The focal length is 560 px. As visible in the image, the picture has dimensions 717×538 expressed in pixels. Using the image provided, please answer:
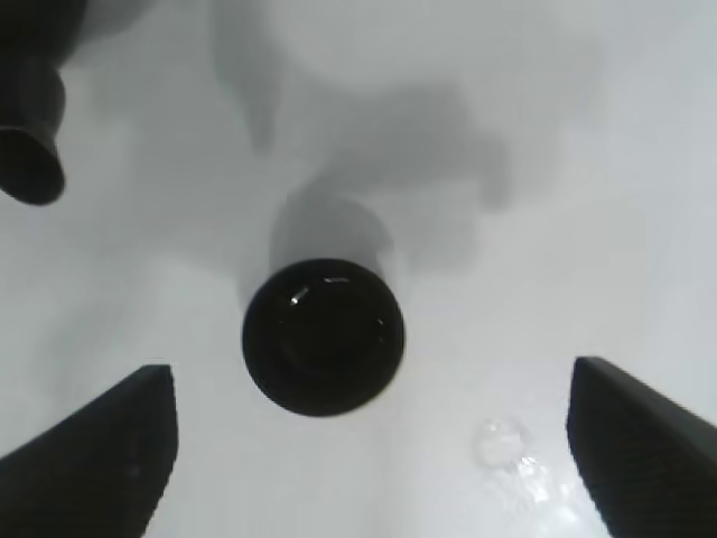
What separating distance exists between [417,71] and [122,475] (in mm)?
187

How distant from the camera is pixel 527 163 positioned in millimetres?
232

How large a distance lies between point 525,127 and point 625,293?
80 millimetres

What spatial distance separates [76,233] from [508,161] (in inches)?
7.17

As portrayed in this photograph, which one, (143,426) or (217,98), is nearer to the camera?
(143,426)

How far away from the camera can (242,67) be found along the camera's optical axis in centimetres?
23.3

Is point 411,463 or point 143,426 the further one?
point 411,463

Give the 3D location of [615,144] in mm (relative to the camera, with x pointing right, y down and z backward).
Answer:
(105, -43, -231)

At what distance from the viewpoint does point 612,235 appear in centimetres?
23.2

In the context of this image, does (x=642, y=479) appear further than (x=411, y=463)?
No

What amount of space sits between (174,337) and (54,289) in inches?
2.13

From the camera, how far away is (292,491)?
23.8 cm

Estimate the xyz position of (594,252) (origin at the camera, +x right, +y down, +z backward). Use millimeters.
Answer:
(97, 1, -232)

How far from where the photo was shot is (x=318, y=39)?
233 millimetres

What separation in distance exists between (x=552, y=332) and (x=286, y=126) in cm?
14.0

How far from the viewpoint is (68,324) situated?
23.8cm

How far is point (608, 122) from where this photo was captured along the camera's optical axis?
0.23 meters

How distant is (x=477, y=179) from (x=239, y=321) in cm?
11.6

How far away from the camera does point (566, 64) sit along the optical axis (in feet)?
0.76

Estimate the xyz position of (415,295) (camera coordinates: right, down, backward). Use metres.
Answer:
(0.024, 0.019, -0.235)

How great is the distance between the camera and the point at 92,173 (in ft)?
0.77
